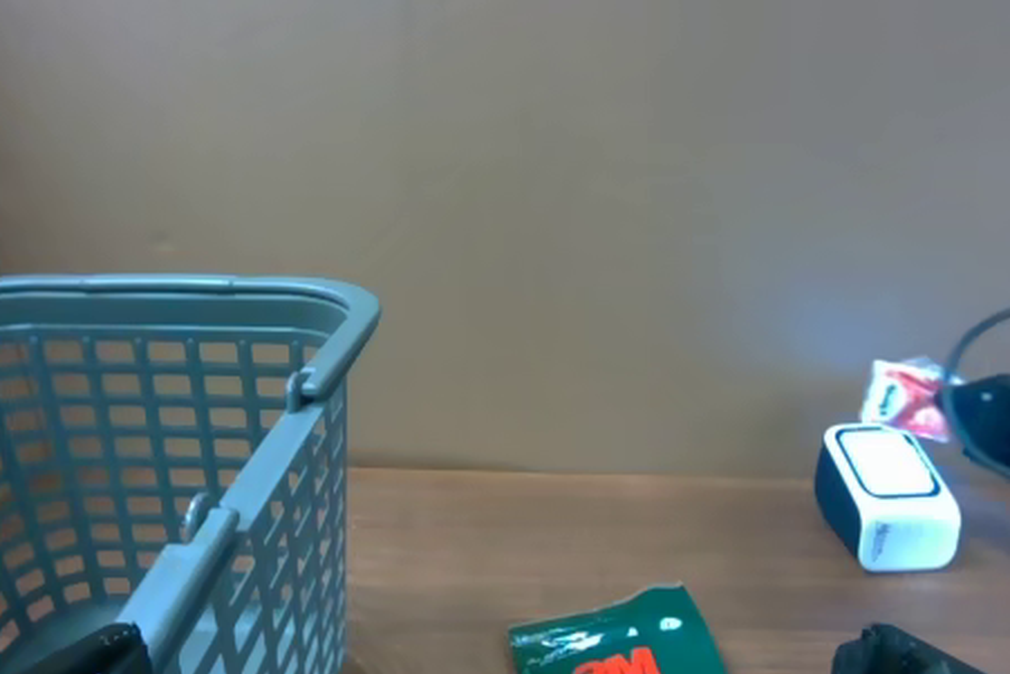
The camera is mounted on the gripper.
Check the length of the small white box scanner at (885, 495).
145 mm
